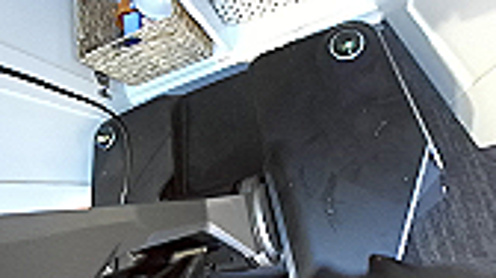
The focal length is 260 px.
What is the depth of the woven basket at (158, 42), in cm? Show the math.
Physical span ~ 36.6 cm
Edges: (78, 42), (211, 42)
Apparent span = 211 - 78 = 133 px
Distance from the camera = focal length * physical span / apparent span = 260 * 36.6 / 133 = 71.5 cm
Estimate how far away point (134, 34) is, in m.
0.618
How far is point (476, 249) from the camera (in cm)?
53.7
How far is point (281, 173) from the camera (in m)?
0.424
